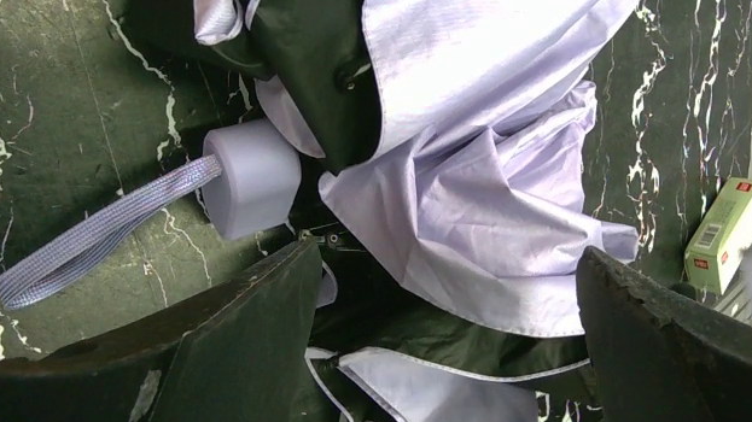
Scanning the gripper right-to-left across the camera view, does it line up with the round handle after or before crossing where it is now? after
For someone facing the lens head-on, which arm, left or right, would have to reach across their body to touch the small green box at (724, 235)? right
